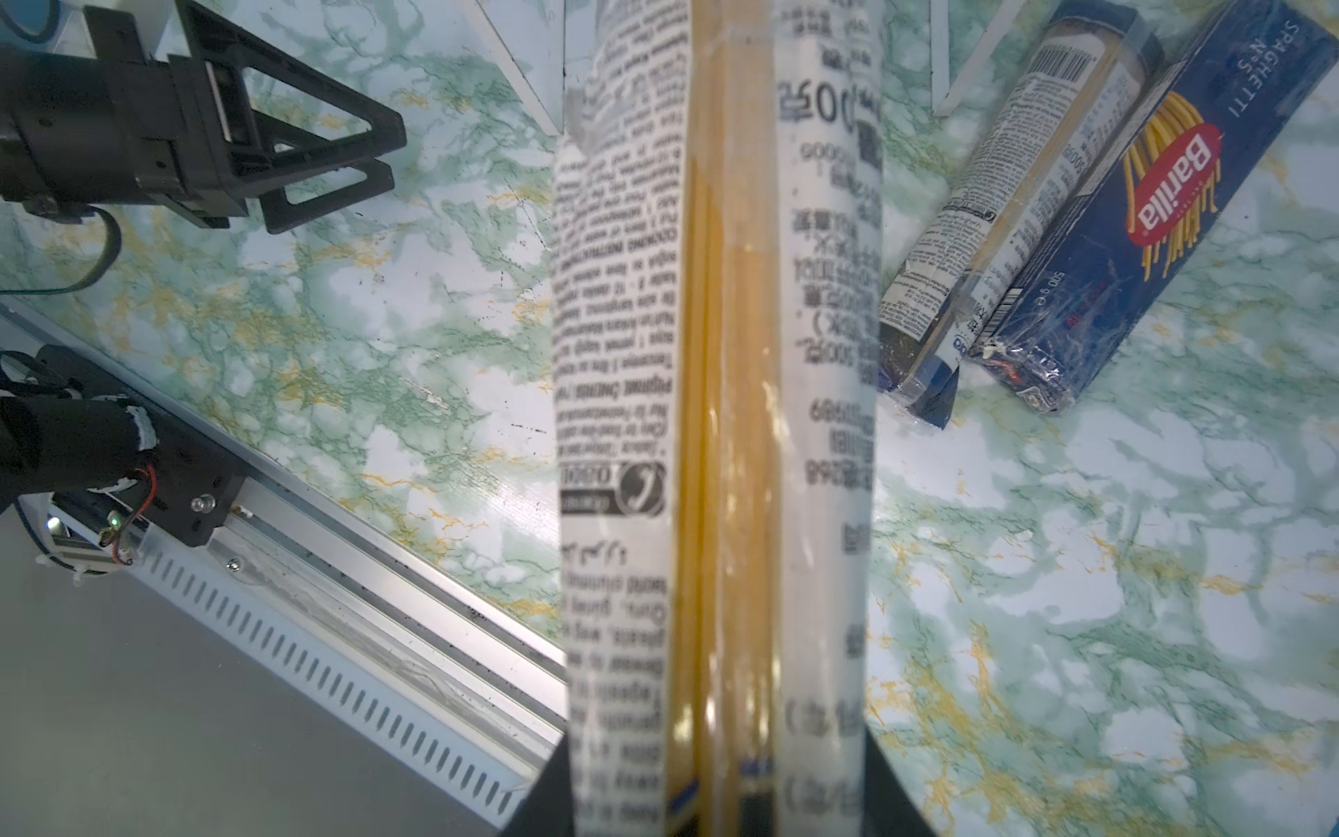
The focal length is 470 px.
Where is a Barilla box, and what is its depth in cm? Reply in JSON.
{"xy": [1197, 134], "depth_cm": 28.0}
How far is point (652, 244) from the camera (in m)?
0.07
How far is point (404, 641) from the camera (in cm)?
35.2
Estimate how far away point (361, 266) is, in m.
0.37
